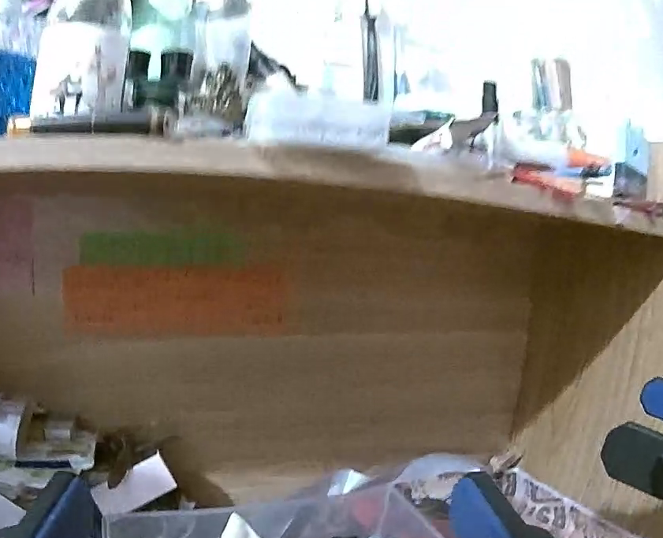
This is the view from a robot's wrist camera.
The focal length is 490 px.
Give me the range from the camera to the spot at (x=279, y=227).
44.8 cm
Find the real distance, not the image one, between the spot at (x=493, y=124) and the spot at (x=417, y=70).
19.4 cm
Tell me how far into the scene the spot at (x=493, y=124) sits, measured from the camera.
28.1 cm
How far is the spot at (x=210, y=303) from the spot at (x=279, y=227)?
9.5 cm
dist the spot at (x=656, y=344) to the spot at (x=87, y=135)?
49.2 cm
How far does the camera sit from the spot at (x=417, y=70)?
44.3 cm
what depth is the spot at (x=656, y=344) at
39.7 cm
